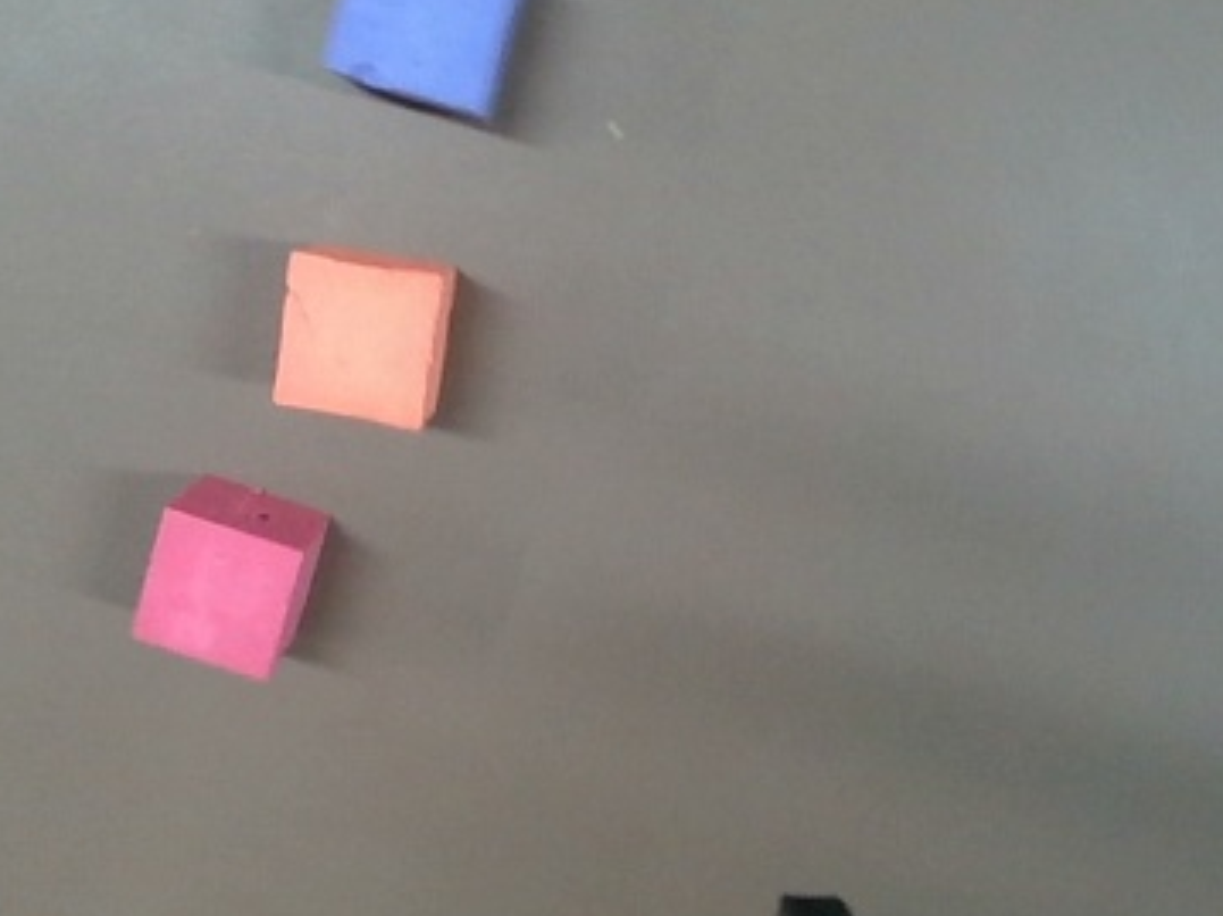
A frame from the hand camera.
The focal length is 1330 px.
The purple cube at pixel (x=420, y=18) is how far from the camera (inches)? Answer: 19.2
More than 2 inches wide: is that true of the pinkish-red cube at pixel (x=229, y=577)? (Y/N) Answer: Y
Let's figure out how wide the orange block is. Use inches. Answer: 2.6
Find the distance between the orange block at pixel (x=366, y=338) and the pinkish-red cube at pixel (x=229, y=577). Use inches. Answer: 4.4
